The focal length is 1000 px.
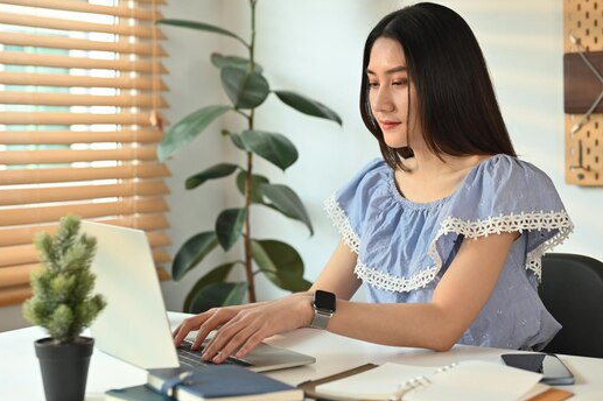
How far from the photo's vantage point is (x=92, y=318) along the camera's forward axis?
130cm

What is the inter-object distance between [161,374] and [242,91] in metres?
2.06

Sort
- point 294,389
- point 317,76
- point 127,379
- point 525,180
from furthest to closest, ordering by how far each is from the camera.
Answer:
point 317,76 → point 525,180 → point 127,379 → point 294,389

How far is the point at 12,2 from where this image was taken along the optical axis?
305 cm

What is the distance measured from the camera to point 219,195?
3.97 meters

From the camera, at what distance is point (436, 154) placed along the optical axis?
6.73ft

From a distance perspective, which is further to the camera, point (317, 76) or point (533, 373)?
point (317, 76)

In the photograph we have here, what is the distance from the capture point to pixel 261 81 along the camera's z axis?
131 inches

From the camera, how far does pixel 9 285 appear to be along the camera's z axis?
122 inches

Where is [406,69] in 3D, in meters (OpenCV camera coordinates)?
(0.21, -0.27, 2.03)

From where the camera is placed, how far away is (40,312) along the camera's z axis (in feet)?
4.21

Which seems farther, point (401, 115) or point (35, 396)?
point (401, 115)

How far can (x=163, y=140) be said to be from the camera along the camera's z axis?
328cm

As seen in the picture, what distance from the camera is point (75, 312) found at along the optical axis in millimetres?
1292

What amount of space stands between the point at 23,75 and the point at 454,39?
62.8 inches

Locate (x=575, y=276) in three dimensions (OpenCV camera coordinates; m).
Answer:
(0.54, 0.15, 1.98)

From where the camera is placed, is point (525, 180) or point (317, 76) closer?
point (525, 180)

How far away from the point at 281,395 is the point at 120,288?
279mm

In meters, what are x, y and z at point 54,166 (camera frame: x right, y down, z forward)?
(-0.81, -0.11, 3.26)

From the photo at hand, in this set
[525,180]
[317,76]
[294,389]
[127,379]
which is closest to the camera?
[294,389]

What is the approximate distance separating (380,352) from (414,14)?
76 centimetres

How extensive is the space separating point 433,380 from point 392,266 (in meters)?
0.70

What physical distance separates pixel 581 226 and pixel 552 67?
1.70 feet
